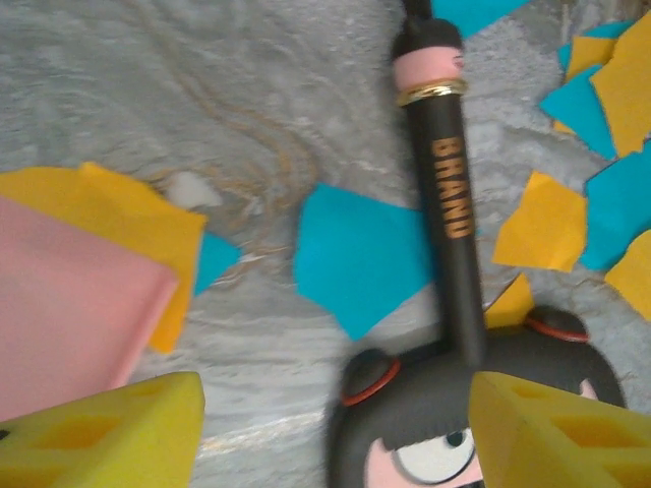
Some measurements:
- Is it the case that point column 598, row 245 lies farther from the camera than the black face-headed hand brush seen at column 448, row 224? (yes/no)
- yes
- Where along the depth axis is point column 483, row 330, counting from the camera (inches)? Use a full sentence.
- From where the picture was taken, point column 483, row 330 is about 7.0 inches away.
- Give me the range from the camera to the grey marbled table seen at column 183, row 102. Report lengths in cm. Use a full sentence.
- The camera sees the grey marbled table seen at column 183, row 102 at a depth of 16.6 centimeters.
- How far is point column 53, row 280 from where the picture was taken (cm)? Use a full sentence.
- Relative to the camera, point column 53, row 280 sits at a depth of 16.4 centimeters.
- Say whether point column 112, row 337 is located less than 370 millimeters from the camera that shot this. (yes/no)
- yes
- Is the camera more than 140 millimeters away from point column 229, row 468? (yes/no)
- yes
